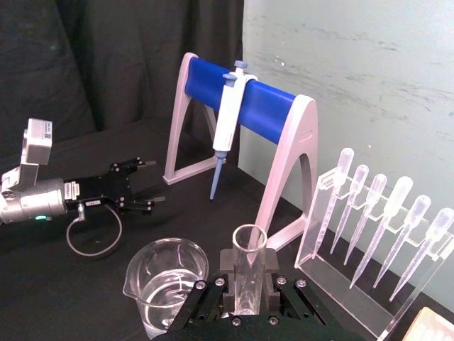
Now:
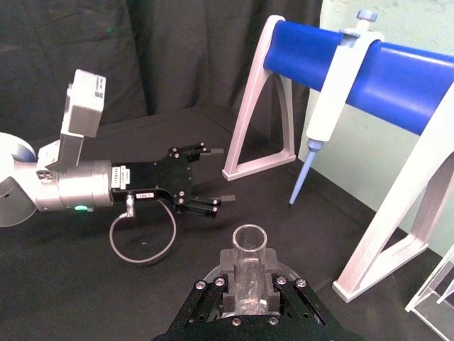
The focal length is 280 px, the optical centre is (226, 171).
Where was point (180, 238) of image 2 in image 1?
[127, 234]
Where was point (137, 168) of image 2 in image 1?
[85, 182]
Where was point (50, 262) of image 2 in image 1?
[16, 265]
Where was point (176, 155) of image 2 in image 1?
[117, 169]
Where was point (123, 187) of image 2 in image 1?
[75, 198]
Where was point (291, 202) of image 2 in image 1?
[211, 198]
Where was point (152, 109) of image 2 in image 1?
[100, 125]
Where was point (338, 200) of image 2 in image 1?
[256, 193]
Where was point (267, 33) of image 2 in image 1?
[184, 66]
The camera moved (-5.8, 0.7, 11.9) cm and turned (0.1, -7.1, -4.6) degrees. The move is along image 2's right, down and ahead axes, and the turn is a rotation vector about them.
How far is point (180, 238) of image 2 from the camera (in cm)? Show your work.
Same point in image 1: (127, 234)
Lens distortion: small
Corrected for the turn = (127, 234) rotated by (-0.1, 7.1, 4.6) degrees = (160, 226)
Disparity in x = 160 - 180 = -20 px
Pixels from centre = 160 - 226 = -66 px
Depth = (focal length × move right - pixels from centre × move ahead) / disparity = (280 × (-5.8) - (-66) × 11.9) / (-20) = (-1624 - (-785.4)) / (-20) = -838.6 / (-20) = 41.9 cm
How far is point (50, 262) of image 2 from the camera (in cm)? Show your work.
Same point in image 1: (16, 265)
Lens distortion: small
Corrected for the turn = (16, 265) rotated by (-0.1, 7.1, 4.6) degrees = (60, 244)
Disparity in y = 244 - 262 = -18 px
Pixels from centre = 244 - 171 = 73 px
Depth = (focal length × move down - pixels from centre × move ahead) / disparity = (280 × 0.7 - 73 × 11.9) / (-18) = (196 - 868.7) / (-18) = -672.7 / (-18) = 37.4 cm
